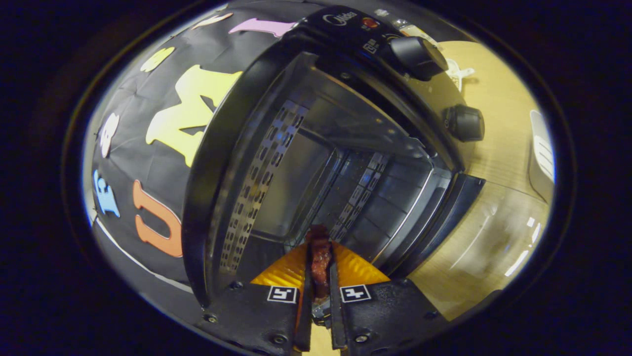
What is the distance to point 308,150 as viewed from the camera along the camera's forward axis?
11.16 inches

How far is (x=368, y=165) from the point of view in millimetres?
194

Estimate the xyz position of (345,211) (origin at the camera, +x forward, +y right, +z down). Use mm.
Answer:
(202, 32, 47)

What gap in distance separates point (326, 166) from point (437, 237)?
232 mm

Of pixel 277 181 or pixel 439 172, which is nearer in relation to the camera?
pixel 439 172

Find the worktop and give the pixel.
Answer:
[493, 148]

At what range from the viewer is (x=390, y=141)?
12.4cm

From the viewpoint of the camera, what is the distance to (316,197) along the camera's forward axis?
0.962ft

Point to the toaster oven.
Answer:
[276,163]

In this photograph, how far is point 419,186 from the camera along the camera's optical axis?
130mm

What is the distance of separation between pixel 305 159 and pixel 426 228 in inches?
9.20

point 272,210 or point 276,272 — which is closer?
point 276,272

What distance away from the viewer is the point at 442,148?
0.288 ft

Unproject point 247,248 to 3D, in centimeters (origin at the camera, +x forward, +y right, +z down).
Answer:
(23.2, -12.7, 13.7)

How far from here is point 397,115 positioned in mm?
79

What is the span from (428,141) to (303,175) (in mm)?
236

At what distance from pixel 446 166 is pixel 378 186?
0.09m

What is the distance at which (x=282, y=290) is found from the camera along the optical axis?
61 millimetres

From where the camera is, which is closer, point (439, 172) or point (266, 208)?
point (439, 172)
